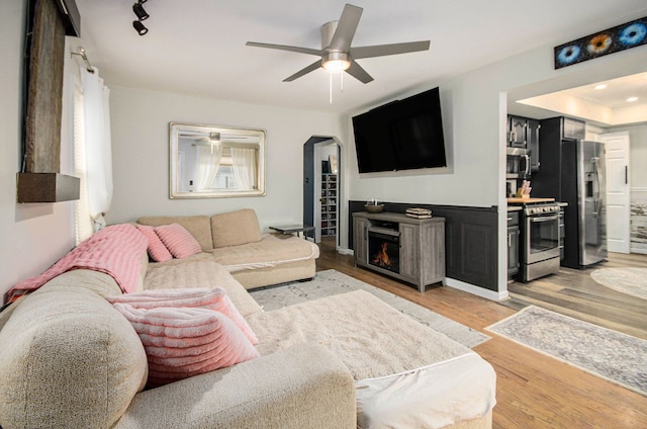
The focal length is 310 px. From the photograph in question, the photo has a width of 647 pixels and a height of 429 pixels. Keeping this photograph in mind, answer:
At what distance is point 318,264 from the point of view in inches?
193

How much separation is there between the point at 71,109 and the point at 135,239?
3.44 ft

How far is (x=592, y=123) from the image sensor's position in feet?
16.9

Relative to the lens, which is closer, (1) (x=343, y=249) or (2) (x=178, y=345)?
(2) (x=178, y=345)

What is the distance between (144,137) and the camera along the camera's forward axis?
395 centimetres

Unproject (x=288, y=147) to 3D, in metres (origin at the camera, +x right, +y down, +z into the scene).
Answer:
(-0.56, -1.08, 4.94)

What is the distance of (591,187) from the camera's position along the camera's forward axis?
4496 mm

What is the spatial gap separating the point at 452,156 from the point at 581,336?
2148mm

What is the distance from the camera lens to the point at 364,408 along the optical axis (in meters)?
1.00

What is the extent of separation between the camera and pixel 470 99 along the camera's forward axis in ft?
11.3

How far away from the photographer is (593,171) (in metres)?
4.54

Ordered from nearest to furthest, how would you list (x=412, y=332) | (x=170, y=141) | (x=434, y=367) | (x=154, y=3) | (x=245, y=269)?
(x=434, y=367) → (x=412, y=332) → (x=154, y=3) → (x=245, y=269) → (x=170, y=141)

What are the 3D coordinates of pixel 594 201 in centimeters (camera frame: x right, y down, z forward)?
(403, -19, 455)

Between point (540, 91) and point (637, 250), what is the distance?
444 centimetres

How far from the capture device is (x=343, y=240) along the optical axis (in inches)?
223

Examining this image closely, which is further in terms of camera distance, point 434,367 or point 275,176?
point 275,176

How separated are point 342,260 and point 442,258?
1824 mm

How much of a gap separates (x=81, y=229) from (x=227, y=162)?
2271 millimetres

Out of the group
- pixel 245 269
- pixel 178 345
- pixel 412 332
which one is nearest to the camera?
pixel 178 345

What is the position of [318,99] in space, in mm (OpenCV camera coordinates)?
(-66, -1662, 4441)

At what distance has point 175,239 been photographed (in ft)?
11.2

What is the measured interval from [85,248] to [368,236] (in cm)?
335

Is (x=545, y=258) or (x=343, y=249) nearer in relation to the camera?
(x=545, y=258)
